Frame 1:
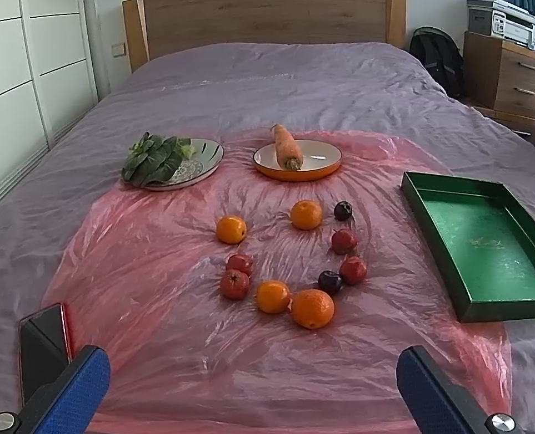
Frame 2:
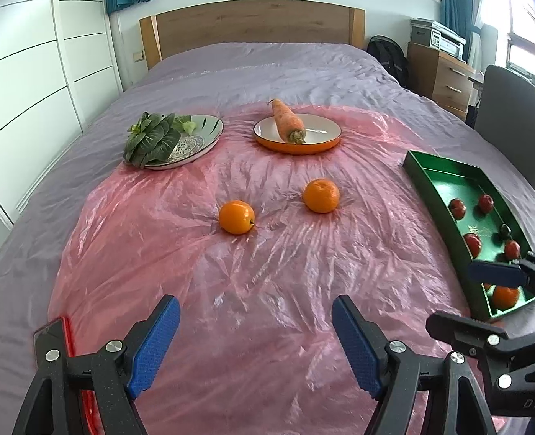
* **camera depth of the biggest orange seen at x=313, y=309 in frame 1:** 33.9 cm
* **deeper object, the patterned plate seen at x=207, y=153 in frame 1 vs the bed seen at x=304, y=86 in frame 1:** The bed
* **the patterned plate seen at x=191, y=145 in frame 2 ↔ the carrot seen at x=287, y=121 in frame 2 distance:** 19.8 cm
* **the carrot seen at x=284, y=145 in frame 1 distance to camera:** 62.8 cm
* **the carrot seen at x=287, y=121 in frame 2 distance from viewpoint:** 39.0 cm
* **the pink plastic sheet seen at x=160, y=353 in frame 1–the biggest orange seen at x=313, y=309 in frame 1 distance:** 16.3 cm
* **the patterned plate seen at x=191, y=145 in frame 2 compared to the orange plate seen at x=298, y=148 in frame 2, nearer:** The orange plate
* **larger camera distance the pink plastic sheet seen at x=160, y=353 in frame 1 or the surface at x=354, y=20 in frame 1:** The surface at x=354, y=20 in frame 1
